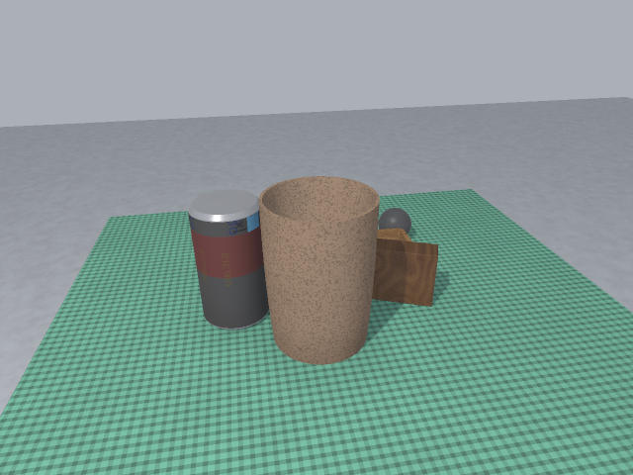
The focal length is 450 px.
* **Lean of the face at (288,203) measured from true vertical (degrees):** 0°
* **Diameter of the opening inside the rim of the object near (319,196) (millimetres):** 92mm
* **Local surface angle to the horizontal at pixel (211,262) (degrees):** 90°
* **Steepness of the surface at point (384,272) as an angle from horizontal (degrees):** 90°
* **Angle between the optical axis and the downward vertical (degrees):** 62°
